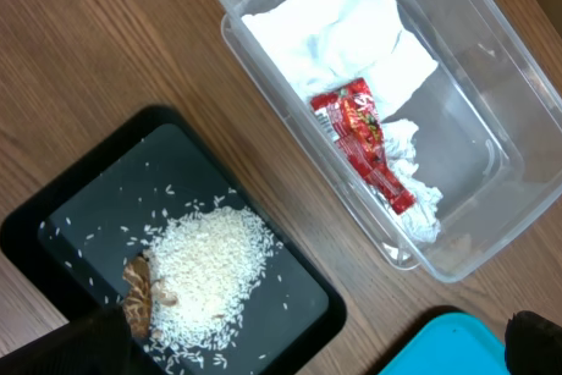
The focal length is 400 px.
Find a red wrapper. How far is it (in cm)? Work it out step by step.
Location: (368, 143)
Edges: (337, 90), (381, 194)
Span in pixels = √((381 - 337)² + (194 - 90)²) = 113 px
Physical span ≈ 10.8 cm
Distance from the camera = focal length · physical span / span in pixels = 400 · 10.8 / 113 = 38.2 cm
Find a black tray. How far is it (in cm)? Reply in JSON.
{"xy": [26, 229], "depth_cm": 36.1}
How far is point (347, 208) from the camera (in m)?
0.415
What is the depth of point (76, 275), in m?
0.370
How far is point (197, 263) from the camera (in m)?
0.386
